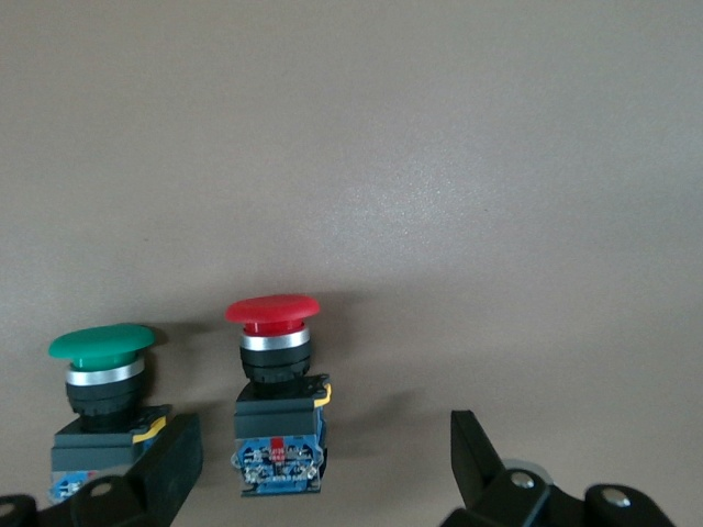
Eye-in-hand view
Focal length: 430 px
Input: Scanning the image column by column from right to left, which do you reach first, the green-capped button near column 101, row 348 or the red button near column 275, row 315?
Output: The red button
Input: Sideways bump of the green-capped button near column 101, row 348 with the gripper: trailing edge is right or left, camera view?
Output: Right
